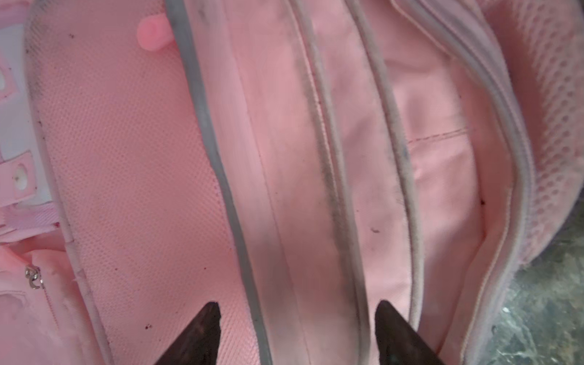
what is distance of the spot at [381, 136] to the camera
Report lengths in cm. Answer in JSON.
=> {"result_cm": 10.0}
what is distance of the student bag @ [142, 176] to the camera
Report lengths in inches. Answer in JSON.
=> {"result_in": 4.9}
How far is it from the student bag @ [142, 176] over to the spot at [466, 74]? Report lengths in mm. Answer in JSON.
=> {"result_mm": 151}
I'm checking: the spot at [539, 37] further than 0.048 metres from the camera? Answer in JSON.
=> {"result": true}
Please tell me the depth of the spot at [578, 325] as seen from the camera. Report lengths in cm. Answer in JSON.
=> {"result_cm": 14.5}
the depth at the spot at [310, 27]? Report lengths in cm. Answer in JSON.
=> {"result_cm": 9.1}
